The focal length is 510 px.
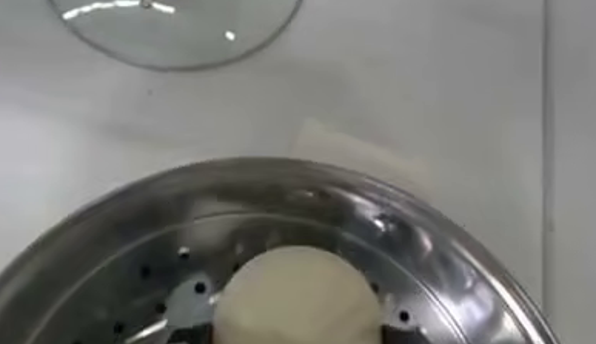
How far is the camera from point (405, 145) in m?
0.525

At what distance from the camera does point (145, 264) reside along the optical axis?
282 millimetres

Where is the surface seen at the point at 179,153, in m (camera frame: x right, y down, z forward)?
(-0.113, -0.017, 0.478)

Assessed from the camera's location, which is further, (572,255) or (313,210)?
(572,255)

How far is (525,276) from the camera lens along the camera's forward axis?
495mm

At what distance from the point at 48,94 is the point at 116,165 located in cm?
9.9

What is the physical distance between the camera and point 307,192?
285 mm

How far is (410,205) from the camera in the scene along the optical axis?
10.29 inches

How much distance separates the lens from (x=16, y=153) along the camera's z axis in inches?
17.71

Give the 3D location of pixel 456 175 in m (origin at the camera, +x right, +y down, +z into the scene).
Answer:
(0.160, 0.004, 0.523)

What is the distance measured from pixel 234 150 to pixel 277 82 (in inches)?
3.51

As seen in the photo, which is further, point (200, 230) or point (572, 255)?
point (572, 255)

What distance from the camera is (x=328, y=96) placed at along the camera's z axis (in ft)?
1.743

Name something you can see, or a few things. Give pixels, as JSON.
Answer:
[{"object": "baozi", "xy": [298, 312]}]

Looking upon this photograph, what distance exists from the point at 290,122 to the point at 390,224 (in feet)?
0.839

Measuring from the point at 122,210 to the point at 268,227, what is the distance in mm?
83

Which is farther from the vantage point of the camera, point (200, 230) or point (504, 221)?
point (504, 221)

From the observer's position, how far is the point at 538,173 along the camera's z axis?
543 mm
